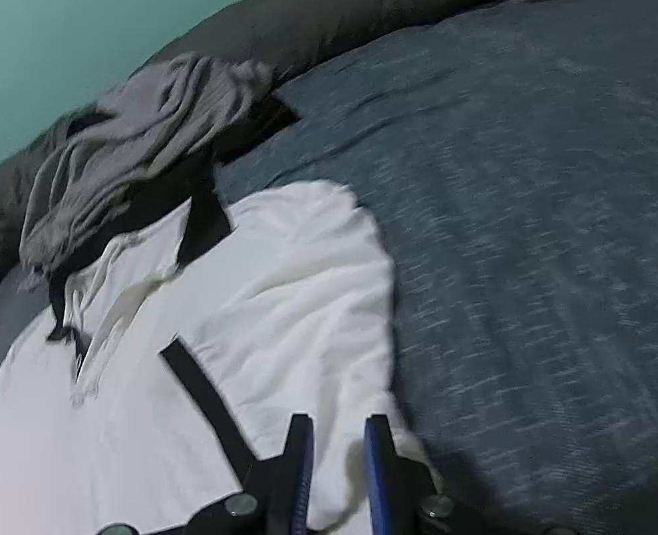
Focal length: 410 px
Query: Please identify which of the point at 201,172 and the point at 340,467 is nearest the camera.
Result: point at 340,467
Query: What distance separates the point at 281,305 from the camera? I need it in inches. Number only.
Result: 8.2
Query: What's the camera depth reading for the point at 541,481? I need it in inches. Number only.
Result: 4.2
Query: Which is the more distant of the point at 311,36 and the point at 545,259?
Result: point at 311,36
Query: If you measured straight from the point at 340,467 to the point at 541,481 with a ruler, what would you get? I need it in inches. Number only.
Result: 2.9
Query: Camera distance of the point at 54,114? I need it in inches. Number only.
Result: 32.8
